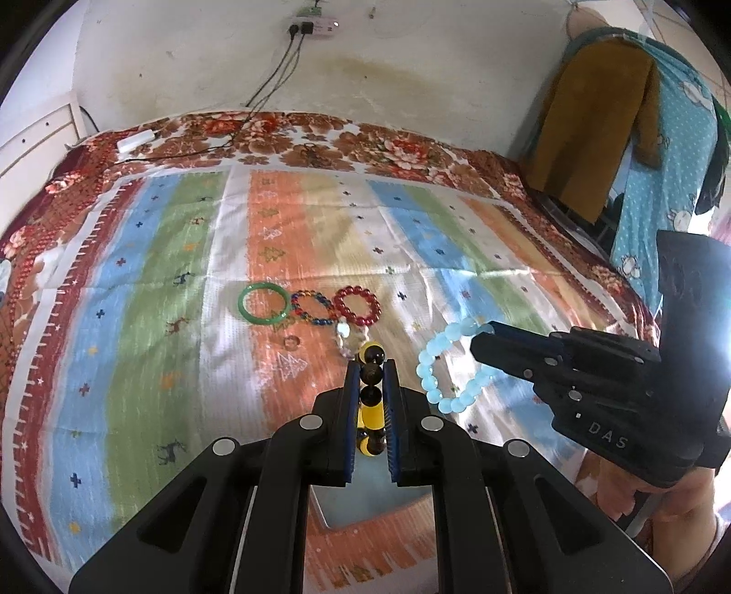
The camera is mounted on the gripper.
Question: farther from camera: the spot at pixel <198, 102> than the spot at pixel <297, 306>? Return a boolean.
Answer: true

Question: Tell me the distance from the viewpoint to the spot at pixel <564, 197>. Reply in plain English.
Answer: 91.6 cm or so.

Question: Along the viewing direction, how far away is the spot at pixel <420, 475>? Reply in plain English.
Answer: That's 6.4 cm.

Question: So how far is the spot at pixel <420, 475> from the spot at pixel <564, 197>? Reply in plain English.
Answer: Somewhere around 127.0 cm.

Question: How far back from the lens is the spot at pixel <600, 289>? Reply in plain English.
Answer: That's 70.2 cm.

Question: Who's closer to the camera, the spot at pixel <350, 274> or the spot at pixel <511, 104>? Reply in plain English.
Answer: The spot at pixel <350, 274>.

